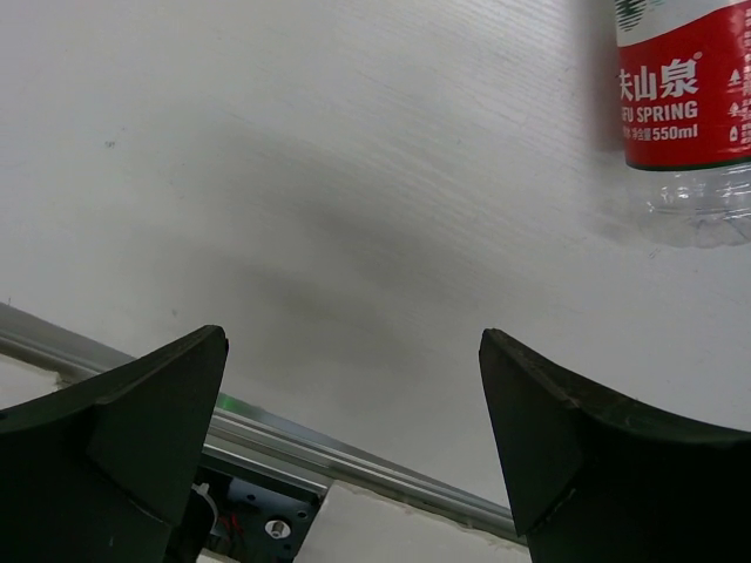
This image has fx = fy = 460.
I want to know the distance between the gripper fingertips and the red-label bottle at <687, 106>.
About 15.1 cm.
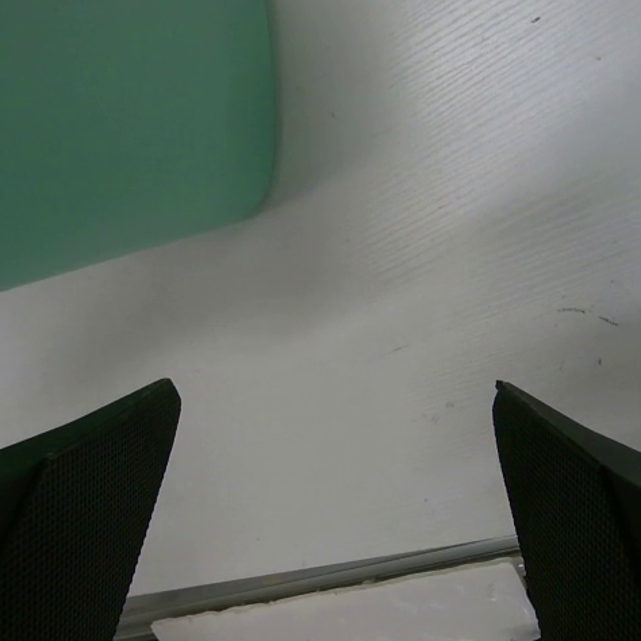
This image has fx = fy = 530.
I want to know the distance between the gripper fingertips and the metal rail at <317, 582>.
About 37.1 cm.
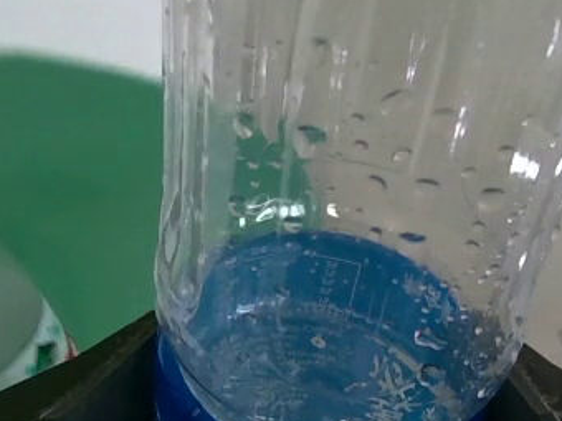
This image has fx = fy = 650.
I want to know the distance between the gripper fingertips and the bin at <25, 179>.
About 25.2 cm.
